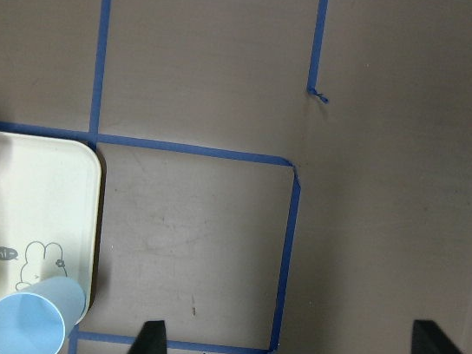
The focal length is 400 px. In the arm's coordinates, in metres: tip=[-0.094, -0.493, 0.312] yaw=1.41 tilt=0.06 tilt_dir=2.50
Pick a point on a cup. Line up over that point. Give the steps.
Cup: pixel (29, 324)
Spot straight below the gripper: (267, 215)
Error right in the picture ~ -0.264 m
Error up in the picture ~ -0.110 m
Picture right, in the arm's axes = (cos(yaw), sin(yaw)) = (cos(1.41), sin(1.41)) = (0.160, 0.987)
Picture up, in the arm's axes = (-sin(yaw), cos(yaw)) = (-0.987, 0.160)
Move = error right * picture right + error up * picture up = -0.264 * (0.160, 0.987) + (-0.110) * (-0.987, 0.160) = (0.066, -0.278) m
Goal = tip + move = (-0.094, -0.493) + (0.066, -0.278) = (-0.028, -0.771) m
Length of the move = sqrt(0.066**2 + (-0.278)**2) = 0.286 m
Lined up to begin with (within 0.02 m)? 0.286 >= 0.02, so no
